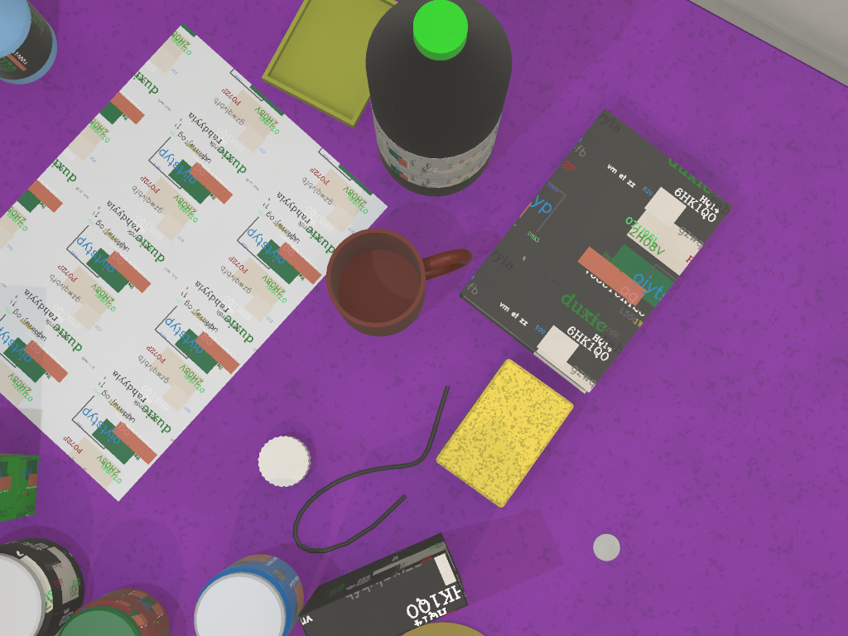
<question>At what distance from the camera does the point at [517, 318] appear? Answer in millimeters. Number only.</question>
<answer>1082</answer>
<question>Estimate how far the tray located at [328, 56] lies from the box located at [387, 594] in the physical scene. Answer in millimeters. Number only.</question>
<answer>426</answer>
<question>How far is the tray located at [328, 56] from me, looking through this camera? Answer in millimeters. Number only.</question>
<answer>1125</answer>
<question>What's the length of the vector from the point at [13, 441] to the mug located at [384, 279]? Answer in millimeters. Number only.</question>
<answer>301</answer>
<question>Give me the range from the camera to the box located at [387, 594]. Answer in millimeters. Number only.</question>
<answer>917</answer>
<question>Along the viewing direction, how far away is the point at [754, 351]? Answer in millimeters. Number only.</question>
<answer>1111</answer>
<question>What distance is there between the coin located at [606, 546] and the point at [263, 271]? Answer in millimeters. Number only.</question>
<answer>327</answer>
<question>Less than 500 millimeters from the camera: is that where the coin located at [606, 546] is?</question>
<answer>No</answer>
